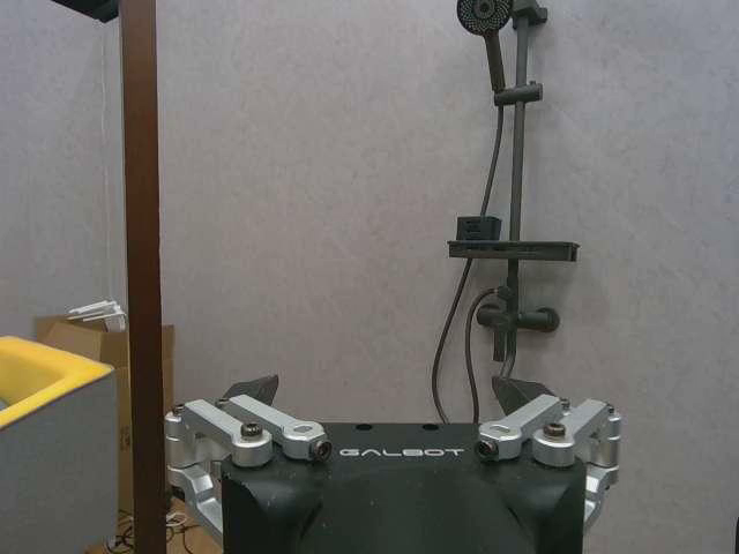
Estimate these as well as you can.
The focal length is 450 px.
### Quick one: depth of point (708, 207)?
Options: 1.76 m | 0.90 m
0.90 m

### Which is the far one, point (104, 323) or point (299, 43)?
Options: point (104, 323) | point (299, 43)
point (104, 323)

### Find the distance between point (312, 85) and the camera.
Options: 1.47 m | 2.78 m
1.47 m

### What is the depth value of point (276, 212)?
Options: 0.99 m | 0.62 m | 1.58 m
1.58 m

### So how far away from us is point (400, 365) in this picture?
Options: 0.33 m | 0.17 m | 0.66 m | 1.32 m
1.32 m

### What distance is there between point (104, 323) and point (708, 207)?
Options: 2.25 m | 3.23 m | 1.56 m
2.25 m

### Estimate how far point (299, 43) lies from point (400, 365) in the physical scene.
Options: 0.33 m | 0.61 m | 0.19 m | 1.10 m
1.10 m

### how far is it point (312, 85) to point (56, 291)
Options: 0.39 m | 1.48 m | 0.76 m | 2.88 m
1.48 m

